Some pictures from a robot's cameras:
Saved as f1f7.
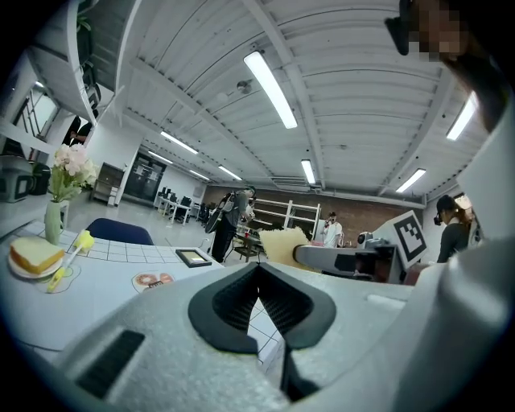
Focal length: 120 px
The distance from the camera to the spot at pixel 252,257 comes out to 8.9 ft.
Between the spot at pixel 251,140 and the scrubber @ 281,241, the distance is 10.6 ft.
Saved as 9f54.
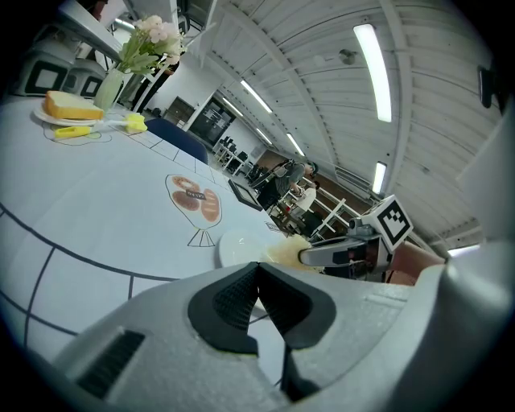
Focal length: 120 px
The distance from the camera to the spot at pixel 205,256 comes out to 0.4 ft.
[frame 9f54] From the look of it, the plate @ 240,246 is 0.6 ft from the camera.
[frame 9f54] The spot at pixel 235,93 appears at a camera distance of 11.5 ft.
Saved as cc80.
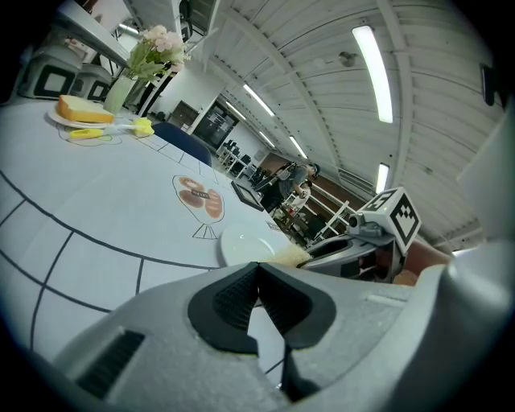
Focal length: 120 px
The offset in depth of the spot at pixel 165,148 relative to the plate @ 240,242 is 0.3 ft.
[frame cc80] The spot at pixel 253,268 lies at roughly 0.3 ft from the camera.
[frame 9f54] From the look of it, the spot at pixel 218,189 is 1.1 ft from the camera.
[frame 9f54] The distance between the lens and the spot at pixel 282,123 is 12.7 ft.
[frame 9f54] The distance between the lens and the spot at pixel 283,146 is 15.6 ft.
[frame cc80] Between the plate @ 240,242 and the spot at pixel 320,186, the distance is 15.4 ft.
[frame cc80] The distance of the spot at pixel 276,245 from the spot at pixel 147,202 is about 0.9 ft.
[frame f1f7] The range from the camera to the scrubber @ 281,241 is 0.5 ft.
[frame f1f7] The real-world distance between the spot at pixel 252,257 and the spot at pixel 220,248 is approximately 3.7 ft.
